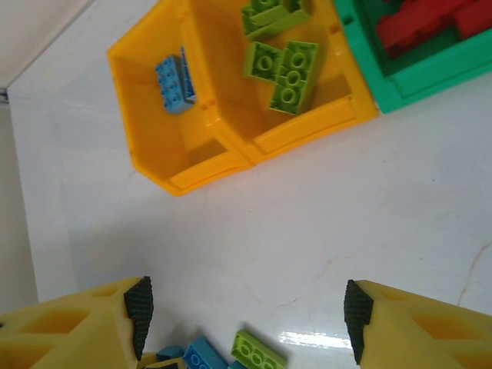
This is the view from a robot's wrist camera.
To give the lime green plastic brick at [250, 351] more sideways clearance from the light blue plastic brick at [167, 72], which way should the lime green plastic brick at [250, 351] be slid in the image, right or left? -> right
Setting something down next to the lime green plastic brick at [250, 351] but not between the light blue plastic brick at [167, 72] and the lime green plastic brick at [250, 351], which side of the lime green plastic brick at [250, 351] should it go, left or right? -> right
